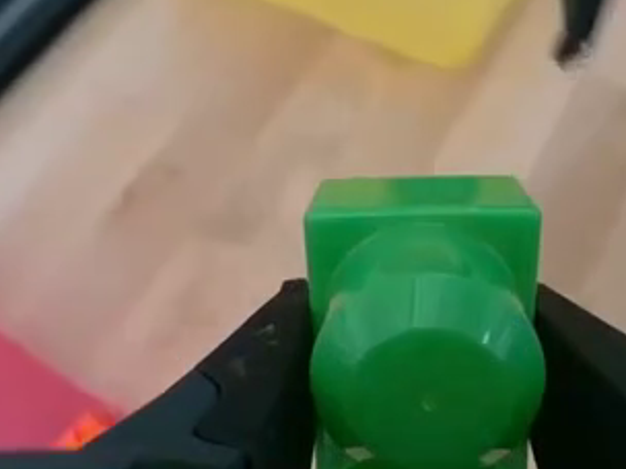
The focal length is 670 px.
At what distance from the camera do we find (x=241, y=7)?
1.375 ft

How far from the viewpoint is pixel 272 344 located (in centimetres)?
8.4

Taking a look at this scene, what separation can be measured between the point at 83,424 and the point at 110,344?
0.039 meters

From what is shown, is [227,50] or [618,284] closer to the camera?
[618,284]

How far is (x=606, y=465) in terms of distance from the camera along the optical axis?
70mm

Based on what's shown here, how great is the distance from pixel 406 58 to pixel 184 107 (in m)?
0.133

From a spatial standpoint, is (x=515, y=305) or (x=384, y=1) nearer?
(x=515, y=305)

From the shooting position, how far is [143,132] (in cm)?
38.8

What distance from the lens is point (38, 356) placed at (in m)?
0.337

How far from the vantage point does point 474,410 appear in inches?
3.12

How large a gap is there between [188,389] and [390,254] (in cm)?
3.2

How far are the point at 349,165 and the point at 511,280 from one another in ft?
0.880

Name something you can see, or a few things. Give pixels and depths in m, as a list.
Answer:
- green block (421, 356): 0.078 m

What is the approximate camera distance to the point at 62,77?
0.416m

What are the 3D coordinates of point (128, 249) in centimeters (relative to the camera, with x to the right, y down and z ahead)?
(-9.6, 0.8, 35.5)

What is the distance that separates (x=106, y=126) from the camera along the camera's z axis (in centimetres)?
39.4

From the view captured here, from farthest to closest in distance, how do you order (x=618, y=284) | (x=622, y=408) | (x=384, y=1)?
1. (x=384, y=1)
2. (x=618, y=284)
3. (x=622, y=408)

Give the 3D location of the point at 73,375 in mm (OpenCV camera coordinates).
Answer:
(-115, 68, 330)
